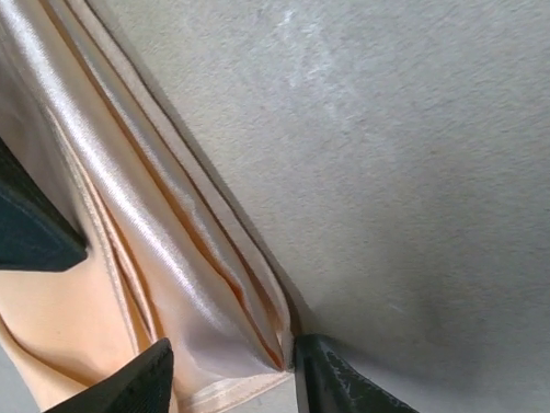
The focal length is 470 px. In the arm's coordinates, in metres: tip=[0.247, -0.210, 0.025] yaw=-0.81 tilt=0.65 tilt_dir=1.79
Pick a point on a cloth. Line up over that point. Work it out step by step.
Cloth: at (173, 279)
Going straight down, the gripper lands at: (242, 347)
Gap right in the picture: about -0.023 m
Gap up in the picture: about 0.018 m
Picture right, in the arm's axes = (cos(yaw), sin(yaw)) = (cos(-0.81), sin(-0.81)) = (0.689, -0.724)
Picture up, in the arm's axes = (-sin(yaw), cos(yaw)) = (0.724, 0.689)
Move = gap right * picture right + gap up * picture up = -0.023 * (0.689, -0.724) + 0.018 * (0.724, 0.689) = (-0.003, 0.029) m
Target = tip + move = (0.247, -0.210) + (-0.003, 0.029) = (0.244, -0.181) m
Length of the move = sqrt((-0.003)^2 + 0.029^2) = 0.029 m
Lined up already (within 0.02 m)? 0.029 >= 0.02, so no
